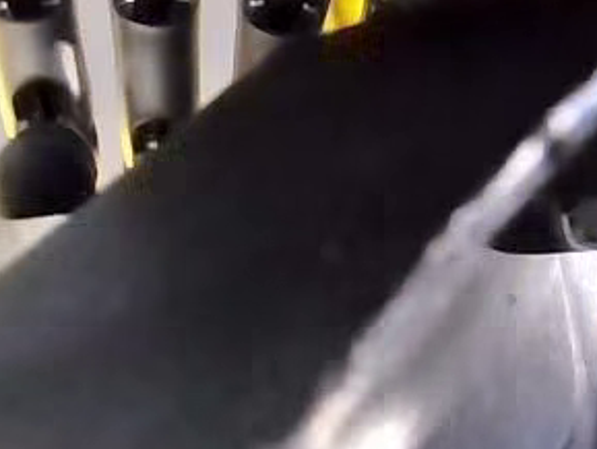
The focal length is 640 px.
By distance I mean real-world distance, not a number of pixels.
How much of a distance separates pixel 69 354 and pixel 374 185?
2.7 centimetres

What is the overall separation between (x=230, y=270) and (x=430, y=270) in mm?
15

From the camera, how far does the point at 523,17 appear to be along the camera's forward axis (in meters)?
0.059

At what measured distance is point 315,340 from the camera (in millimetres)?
46

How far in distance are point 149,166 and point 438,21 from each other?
2.8 centimetres

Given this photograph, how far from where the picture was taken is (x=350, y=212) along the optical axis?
2.09 inches

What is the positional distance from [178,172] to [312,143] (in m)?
0.012

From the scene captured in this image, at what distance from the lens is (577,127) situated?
5.8cm

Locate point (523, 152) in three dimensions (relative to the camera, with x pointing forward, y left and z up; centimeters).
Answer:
(5.5, -1.7, 0.5)

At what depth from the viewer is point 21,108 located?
120 mm

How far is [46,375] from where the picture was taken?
0.145 feet

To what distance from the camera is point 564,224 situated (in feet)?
0.238

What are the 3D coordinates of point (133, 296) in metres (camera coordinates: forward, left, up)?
(0.049, 0.013, -0.006)

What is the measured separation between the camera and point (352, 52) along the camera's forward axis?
0.216 feet

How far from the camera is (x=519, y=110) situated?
0.187 ft

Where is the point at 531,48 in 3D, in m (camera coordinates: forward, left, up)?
(0.059, -0.019, 0.014)

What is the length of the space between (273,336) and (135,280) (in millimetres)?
12
